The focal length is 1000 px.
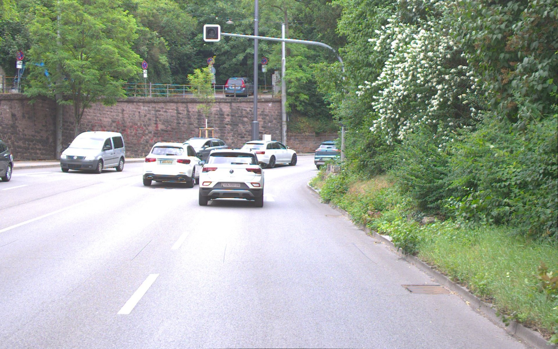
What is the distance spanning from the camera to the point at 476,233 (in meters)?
13.9

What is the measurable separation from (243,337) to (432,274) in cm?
512

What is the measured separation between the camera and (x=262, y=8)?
7502cm

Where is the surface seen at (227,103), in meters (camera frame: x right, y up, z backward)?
(-3.41, 4.66, -68.87)

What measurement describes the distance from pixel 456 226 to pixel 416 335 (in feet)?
22.6

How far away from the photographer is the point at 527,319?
861cm

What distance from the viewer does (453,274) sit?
12.0m

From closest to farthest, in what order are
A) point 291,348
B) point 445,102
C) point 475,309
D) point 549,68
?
point 291,348
point 475,309
point 549,68
point 445,102

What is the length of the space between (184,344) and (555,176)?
17.5 feet

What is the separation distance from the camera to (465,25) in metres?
16.0

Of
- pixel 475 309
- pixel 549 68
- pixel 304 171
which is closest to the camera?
pixel 475 309

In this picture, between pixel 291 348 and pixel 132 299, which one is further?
pixel 132 299

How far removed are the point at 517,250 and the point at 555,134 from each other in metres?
1.48

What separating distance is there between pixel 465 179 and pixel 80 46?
1689 inches

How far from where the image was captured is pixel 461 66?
68.1ft

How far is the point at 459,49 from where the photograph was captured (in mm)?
19312

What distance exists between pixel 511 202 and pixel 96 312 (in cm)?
620

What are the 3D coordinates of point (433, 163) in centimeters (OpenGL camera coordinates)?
(288, 15, -1832)

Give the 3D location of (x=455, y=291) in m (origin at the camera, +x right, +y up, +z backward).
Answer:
(2.07, -1.38, -11.54)

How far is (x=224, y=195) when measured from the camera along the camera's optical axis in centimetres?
2625

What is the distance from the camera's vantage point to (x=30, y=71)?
65673mm

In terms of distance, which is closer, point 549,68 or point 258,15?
point 549,68

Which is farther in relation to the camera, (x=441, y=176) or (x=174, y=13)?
(x=174, y=13)
